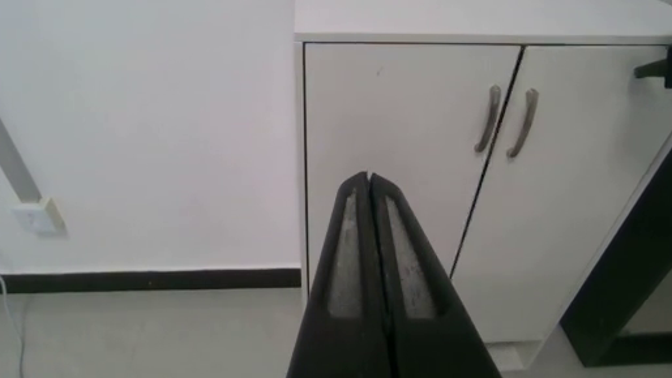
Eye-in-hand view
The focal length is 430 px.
**Question:** Depth order question: does the surface at (183, 372) come after the surface at (467, 254) going away from the camera?
**Answer:** yes

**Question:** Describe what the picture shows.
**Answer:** A black gripper with two closed fingers points toward a white cabinet with two doors, beside a plain white wall and above a pale floor.

**Question:** Estimate depth: the cabinet at pixel (401, 121). Reply in plain English.
**Answer:** Depth: 19.3 in.

**Question:** Between the surface at (101, 366) and the surface at (149, 13), which is nearer the lens? Reply in plain English.
**Answer:** The surface at (149, 13) is nearer.

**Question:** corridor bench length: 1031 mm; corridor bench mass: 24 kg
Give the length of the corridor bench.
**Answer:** The corridor bench is 1031 mm long.

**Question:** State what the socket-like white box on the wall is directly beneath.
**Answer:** The white box is under a grey strip that runs down the wall.

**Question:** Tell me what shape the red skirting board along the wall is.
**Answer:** It's a long straight strip, but black, not red.

